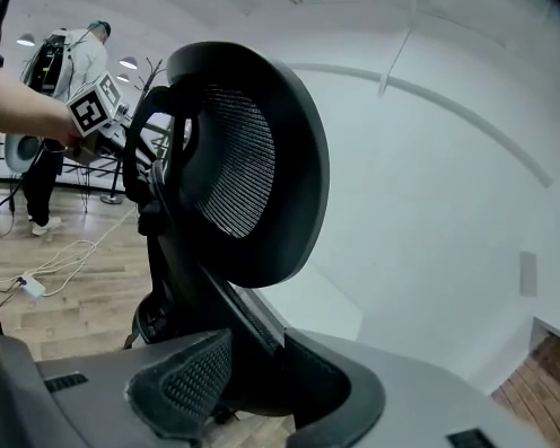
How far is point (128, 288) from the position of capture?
35.02 inches

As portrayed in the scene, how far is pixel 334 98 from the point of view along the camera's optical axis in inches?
45.38

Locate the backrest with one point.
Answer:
[254,163]

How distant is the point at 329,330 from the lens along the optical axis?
597mm

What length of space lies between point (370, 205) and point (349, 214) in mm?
137

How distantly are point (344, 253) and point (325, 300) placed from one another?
34.1 centimetres

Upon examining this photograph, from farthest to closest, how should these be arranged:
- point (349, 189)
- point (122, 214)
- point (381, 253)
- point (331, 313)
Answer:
1. point (122, 214)
2. point (349, 189)
3. point (381, 253)
4. point (331, 313)

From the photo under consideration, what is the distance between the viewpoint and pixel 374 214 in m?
0.960

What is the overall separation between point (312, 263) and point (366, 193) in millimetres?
554

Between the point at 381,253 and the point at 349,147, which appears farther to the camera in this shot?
the point at 349,147

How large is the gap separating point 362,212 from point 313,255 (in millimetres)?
410

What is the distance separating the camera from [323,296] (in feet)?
2.718

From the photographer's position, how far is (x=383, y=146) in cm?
96.4

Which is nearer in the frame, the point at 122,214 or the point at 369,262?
the point at 369,262

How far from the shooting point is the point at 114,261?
984 mm

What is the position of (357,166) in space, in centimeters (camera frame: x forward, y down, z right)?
(103.9, -36.6, 48.9)

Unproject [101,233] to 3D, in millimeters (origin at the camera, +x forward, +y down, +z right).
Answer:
(1095, 32, -1673)

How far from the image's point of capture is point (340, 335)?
60.3cm
